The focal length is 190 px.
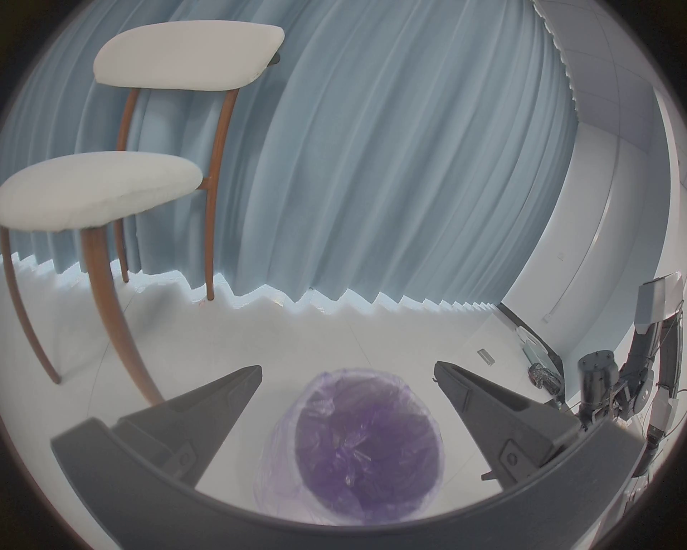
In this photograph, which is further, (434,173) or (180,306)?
(434,173)

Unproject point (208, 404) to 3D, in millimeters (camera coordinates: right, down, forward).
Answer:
(-49, 46, 49)

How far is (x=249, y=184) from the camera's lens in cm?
41.9

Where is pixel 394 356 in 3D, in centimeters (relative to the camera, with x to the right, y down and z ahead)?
(19.8, 31.2, 66.5)

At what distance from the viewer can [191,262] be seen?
1.514ft

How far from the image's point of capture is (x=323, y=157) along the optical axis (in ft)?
1.556

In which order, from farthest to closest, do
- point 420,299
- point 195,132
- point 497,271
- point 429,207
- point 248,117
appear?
point 497,271 > point 420,299 > point 429,207 > point 248,117 > point 195,132

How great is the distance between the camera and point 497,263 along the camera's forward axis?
4.009ft

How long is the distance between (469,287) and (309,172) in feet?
4.490

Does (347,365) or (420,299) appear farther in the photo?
(420,299)

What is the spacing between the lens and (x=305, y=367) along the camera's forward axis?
50.1 centimetres

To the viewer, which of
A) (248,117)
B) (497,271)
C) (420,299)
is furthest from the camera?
(497,271)

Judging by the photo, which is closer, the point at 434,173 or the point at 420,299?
the point at 434,173

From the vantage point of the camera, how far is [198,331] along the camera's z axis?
43.9 cm

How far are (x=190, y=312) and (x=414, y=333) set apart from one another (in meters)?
0.909

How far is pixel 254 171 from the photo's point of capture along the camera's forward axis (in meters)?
0.401

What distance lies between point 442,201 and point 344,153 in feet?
1.700

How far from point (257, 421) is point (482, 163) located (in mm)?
1237

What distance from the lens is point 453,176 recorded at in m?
0.676

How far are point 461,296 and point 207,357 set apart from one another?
1.540m

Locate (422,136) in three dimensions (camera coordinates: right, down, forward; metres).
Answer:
(0.290, -0.511, 0.552)

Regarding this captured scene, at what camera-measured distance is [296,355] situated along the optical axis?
52.7 centimetres

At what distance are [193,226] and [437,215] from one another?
0.915 meters
